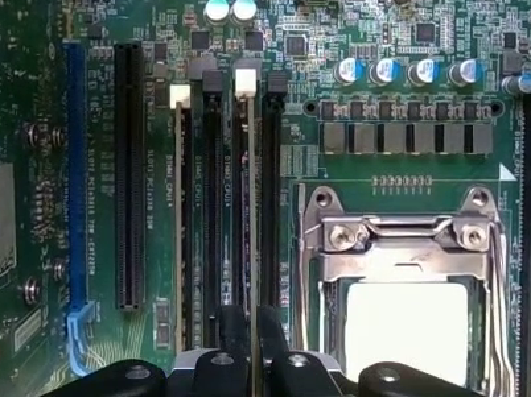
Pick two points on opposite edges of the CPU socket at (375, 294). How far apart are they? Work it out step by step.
Real span ≈ 7.4 cm
Edge pixels: (297, 294), (506, 294)
Span in the image = 506 − 297 = 209 px
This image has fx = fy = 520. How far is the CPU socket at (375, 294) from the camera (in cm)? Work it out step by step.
Distance = focal length × real span ÷ span in the image = 520 × 7.4 ÷ 209 = 18.4 cm
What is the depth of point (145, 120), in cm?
18.1
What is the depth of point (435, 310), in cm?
17.9
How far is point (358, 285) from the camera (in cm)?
17.8
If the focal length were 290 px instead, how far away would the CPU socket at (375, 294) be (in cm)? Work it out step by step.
Distance = focal length × real span ÷ span in the image = 290 × 7.4 ÷ 209 = 10.3 cm
